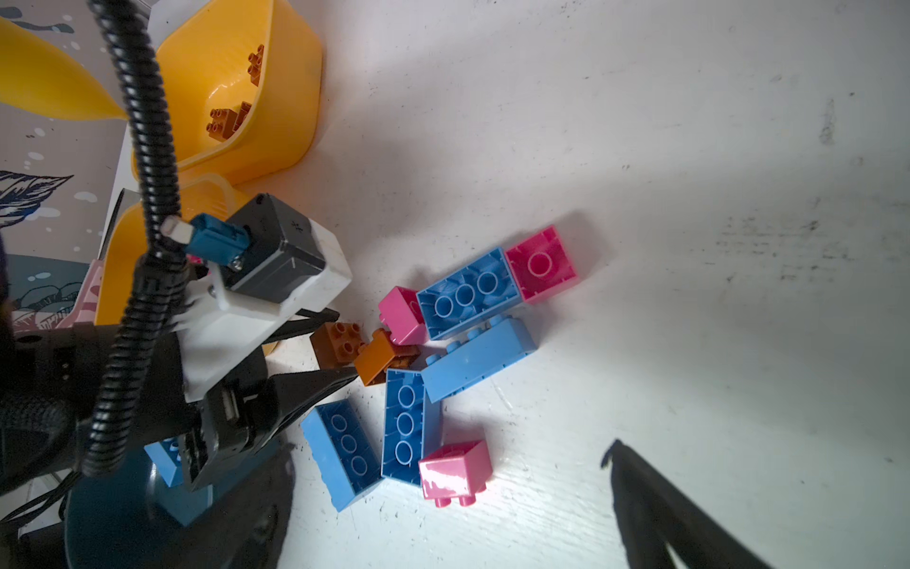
Let's figure out how wide the blue brick at x=478, y=291 is.
The estimated width of the blue brick at x=478, y=291 is 0.035 metres.
Say the depth of the brown lego at x=336, y=340.
The distance between the lens and the brown lego at x=336, y=340 is 0.238 metres.
Give me a length estimate for the blue brick at x=478, y=291.
The longest visible dimension of the blue brick at x=478, y=291 is 0.062 metres.
